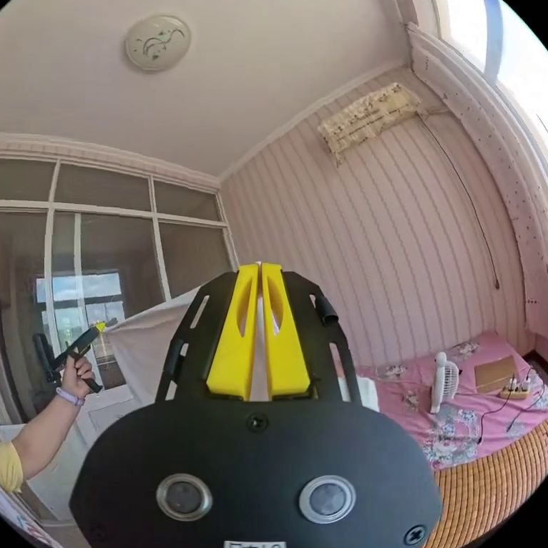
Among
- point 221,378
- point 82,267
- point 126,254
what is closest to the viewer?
point 221,378

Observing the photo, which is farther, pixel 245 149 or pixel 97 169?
pixel 245 149

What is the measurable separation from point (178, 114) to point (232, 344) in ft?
6.335

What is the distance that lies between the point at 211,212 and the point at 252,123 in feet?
3.424

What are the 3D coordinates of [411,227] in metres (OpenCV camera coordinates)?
(1.063, -0.338, 1.329)

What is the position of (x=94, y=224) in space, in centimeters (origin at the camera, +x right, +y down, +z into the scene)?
(-128.4, -34.4, 104.8)

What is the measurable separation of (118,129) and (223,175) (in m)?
1.339

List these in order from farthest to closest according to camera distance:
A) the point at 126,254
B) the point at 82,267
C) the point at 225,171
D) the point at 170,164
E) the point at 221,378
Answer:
the point at 225,171, the point at 170,164, the point at 126,254, the point at 82,267, the point at 221,378

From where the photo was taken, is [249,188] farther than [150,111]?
Yes

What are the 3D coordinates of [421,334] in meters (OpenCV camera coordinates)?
(1.152, 0.474, 1.301)

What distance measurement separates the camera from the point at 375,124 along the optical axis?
4.202 ft

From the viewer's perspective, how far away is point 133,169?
137.3cm

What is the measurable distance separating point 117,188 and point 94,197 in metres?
0.231

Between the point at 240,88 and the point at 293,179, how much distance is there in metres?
0.966

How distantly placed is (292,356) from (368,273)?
1640 mm

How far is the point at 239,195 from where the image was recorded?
2.141 m

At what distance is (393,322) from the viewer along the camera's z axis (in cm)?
142.5

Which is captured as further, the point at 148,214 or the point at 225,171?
the point at 225,171

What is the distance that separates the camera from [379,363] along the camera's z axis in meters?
1.470

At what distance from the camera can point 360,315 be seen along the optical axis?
1562mm

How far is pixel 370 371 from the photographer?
56.15 inches

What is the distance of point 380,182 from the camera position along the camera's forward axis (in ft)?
4.644

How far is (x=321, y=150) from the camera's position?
1637 millimetres
